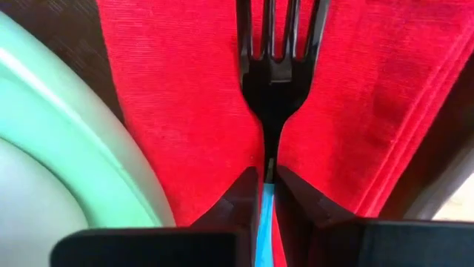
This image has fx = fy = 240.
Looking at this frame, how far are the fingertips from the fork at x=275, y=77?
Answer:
About 47 mm.
